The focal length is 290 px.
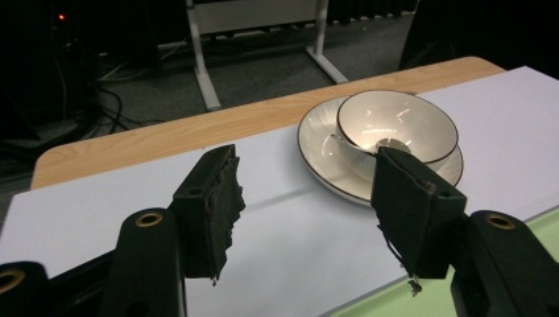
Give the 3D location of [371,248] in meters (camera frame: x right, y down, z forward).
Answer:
(0.084, 0.083, 0.264)

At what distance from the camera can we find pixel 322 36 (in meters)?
1.768

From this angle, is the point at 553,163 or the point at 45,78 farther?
the point at 45,78

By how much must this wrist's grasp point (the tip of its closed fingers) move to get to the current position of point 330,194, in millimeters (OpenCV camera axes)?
(45, 31, 194)

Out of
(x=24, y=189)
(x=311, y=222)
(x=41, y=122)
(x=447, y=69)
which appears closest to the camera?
(x=311, y=222)

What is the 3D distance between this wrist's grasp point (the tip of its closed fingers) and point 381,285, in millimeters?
164

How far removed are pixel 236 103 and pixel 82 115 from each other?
750 millimetres

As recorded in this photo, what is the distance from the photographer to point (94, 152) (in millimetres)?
373

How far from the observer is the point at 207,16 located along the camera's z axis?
1528 mm

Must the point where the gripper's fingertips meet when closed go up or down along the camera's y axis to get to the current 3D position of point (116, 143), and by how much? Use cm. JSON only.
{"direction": "up", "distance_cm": 2.8}

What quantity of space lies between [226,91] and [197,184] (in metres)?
1.601

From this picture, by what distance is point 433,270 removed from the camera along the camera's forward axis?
7.9cm

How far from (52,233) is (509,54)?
1.335 metres

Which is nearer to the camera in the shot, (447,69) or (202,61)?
(447,69)

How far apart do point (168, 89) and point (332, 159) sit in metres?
1.518

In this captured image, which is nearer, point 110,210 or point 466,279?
point 466,279

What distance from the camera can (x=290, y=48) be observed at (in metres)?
2.013

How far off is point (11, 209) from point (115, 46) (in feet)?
5.308

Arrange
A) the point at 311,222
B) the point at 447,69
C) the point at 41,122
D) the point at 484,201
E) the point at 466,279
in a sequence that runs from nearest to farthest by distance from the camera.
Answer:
the point at 466,279 < the point at 311,222 < the point at 484,201 < the point at 447,69 < the point at 41,122

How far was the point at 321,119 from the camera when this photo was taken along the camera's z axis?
367mm

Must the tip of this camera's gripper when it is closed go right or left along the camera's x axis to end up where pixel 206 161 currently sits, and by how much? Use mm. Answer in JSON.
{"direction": "left", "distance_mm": 33}

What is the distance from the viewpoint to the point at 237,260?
25.3 centimetres

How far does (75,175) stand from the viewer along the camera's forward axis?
1.129 ft

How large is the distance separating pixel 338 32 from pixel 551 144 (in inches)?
81.32

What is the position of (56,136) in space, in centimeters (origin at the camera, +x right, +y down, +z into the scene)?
(-100.6, -10.0, 127.6)

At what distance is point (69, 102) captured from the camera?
1277 mm

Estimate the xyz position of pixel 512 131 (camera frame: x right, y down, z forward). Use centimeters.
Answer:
(31.9, -3.8, 39.0)
